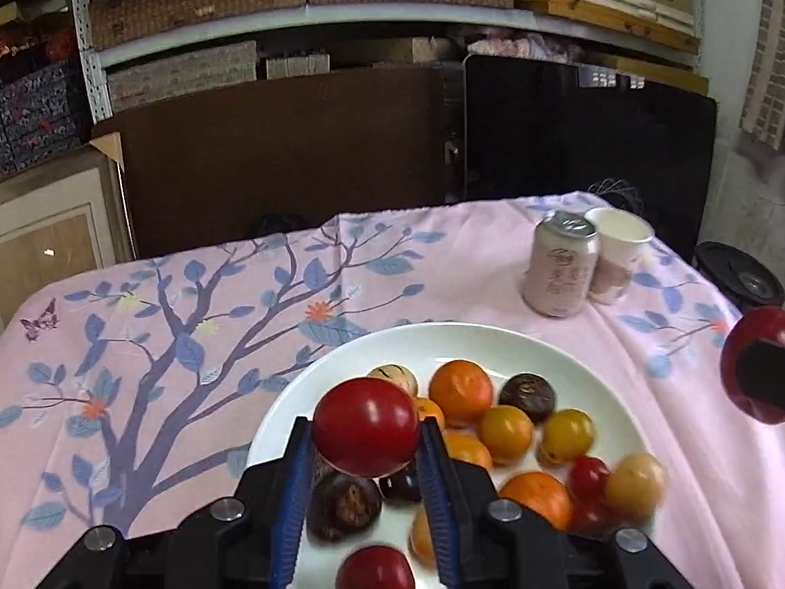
which of the dark red fruit at (364,421) and the drink can does the camera see from farther away
Answer:
the drink can
open gripper how much for the dark red fruit at (364,421)?
Answer:
approximately 3 centimetres
The paper cup is how far from the camera?
Answer:
approximately 35 centimetres
distance from camera to the small red tomato at (376,583)?
Answer:
approximately 17 centimetres
